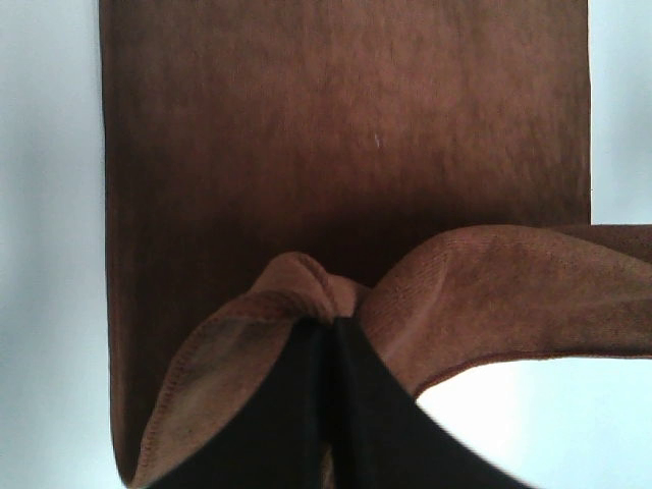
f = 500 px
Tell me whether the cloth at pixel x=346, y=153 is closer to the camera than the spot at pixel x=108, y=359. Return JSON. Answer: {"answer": false}
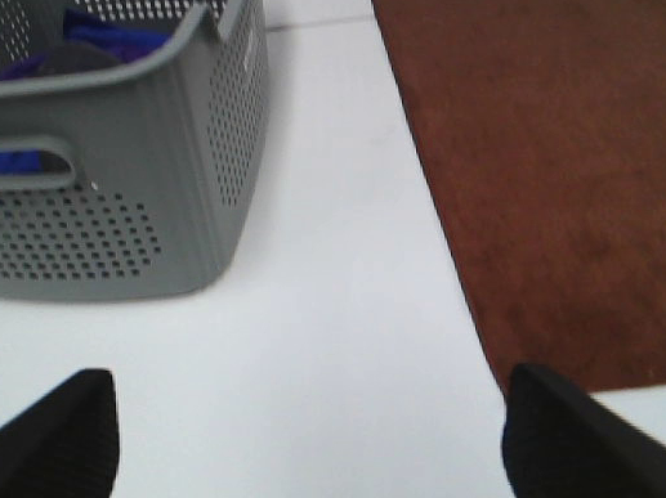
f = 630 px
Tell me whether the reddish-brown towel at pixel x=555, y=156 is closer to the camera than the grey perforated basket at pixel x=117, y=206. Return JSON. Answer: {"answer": false}
